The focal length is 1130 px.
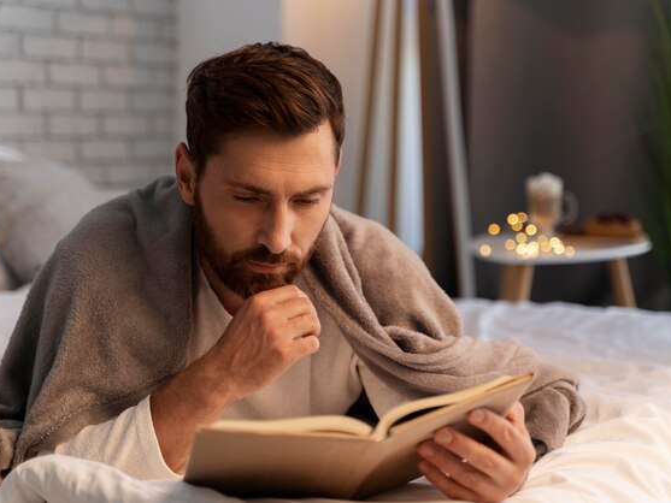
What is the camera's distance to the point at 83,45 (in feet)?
10.7

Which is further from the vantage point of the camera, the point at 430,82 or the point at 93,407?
the point at 430,82

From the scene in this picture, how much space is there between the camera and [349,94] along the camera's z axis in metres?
3.93

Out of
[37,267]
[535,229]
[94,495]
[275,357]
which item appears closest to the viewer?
[94,495]

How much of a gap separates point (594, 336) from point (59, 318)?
115cm

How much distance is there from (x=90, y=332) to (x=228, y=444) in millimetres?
471

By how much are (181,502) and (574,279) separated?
336cm

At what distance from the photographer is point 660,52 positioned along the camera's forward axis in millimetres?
3903

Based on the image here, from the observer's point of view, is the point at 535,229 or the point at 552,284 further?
the point at 552,284

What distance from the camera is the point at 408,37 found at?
164 inches

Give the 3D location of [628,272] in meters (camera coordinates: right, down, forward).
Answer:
(1.06, 0.08, 4.07)

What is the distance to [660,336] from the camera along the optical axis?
7.09 feet

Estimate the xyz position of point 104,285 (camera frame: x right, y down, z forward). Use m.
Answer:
(-0.29, 0.04, 1.40)

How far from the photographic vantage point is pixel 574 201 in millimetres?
3734

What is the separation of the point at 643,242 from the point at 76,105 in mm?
1772

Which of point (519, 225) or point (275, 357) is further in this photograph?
point (519, 225)

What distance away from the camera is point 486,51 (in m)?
4.17

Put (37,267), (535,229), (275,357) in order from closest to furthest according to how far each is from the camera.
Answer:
(275,357) < (37,267) < (535,229)

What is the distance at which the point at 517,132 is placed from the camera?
13.8 ft

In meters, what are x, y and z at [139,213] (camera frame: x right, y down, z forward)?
(-0.26, -0.05, 1.49)

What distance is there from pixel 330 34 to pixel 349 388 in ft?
8.04

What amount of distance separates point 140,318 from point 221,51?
7.69 feet

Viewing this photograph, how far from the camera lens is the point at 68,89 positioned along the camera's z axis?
3.22 meters
